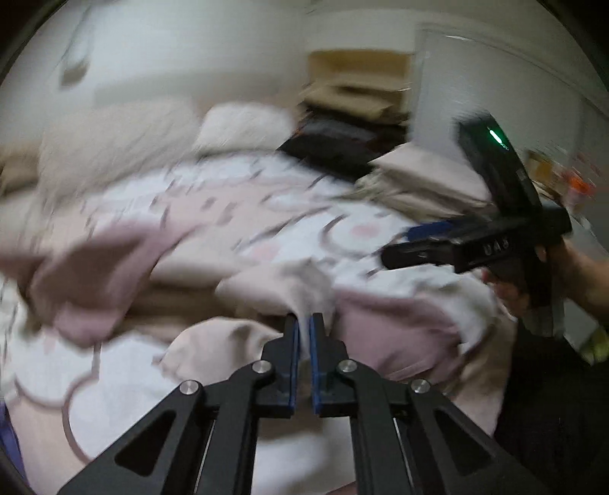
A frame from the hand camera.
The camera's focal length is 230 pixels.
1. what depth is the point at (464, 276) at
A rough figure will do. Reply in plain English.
From the viewpoint of this photo, the point at (464, 276) is 29 centimeters away.
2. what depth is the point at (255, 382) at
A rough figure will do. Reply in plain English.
From the viewpoint of this photo, the point at (255, 382) is 7 centimeters away.
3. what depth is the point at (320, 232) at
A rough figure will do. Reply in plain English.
From the viewpoint of this photo, the point at (320, 232) is 37 centimeters away.
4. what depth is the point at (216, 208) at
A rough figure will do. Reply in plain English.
From the viewpoint of this photo, the point at (216, 208) is 41 centimeters away.
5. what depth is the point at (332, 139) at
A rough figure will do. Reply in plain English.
From the viewpoint of this photo, the point at (332, 139) is 56 centimeters away.
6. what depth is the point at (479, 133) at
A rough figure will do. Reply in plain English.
From the viewpoint of this photo, the point at (479, 133) is 11 centimeters away.
